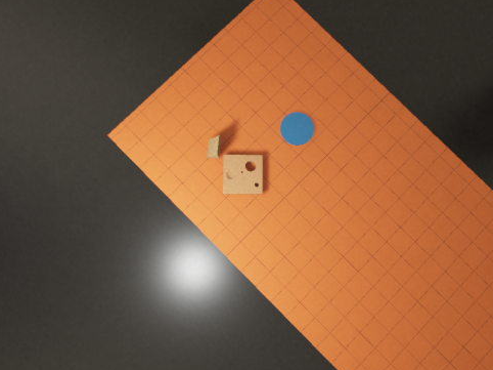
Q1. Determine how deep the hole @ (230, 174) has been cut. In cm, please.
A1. about 0.5 cm

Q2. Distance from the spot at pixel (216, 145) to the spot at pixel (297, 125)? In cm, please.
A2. about 22.9 cm

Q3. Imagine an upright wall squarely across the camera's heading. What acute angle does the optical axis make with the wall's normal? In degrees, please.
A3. about 83 deg

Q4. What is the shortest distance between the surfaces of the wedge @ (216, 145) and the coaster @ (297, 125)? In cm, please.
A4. about 16.3 cm

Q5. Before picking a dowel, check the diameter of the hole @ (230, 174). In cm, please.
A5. about 2.4 cm

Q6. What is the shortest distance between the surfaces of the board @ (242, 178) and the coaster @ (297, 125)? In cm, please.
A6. about 7.5 cm

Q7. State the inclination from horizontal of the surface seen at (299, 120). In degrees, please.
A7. about 0 deg

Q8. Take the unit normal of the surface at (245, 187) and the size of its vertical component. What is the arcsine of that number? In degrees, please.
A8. about 90 deg

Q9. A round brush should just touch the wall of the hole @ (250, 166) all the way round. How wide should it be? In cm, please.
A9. about 2.9 cm

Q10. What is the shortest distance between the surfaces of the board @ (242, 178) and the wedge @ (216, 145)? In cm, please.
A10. about 1.3 cm

